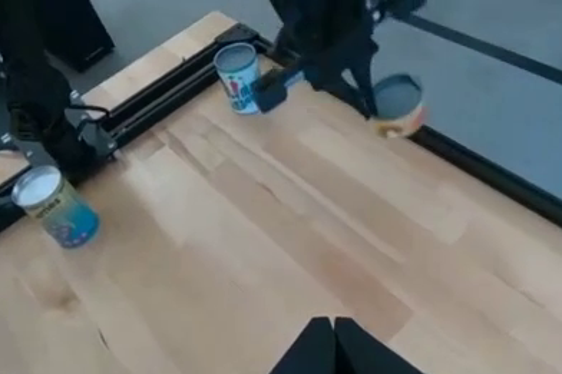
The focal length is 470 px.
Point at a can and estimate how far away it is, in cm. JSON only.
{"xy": [45, 194], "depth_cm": 59.1}
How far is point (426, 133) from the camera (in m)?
0.64
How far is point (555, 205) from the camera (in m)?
0.54
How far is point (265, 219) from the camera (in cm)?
62.4
